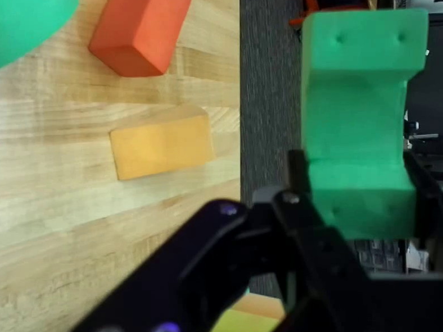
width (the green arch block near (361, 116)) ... 3.8 cm
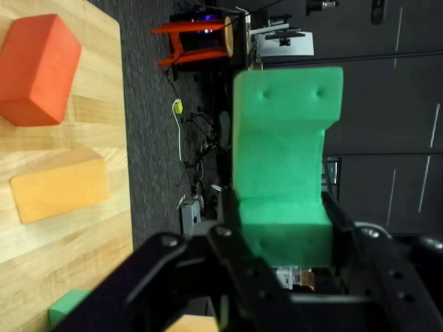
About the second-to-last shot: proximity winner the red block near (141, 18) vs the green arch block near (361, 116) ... the green arch block
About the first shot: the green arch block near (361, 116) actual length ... 7.9 cm
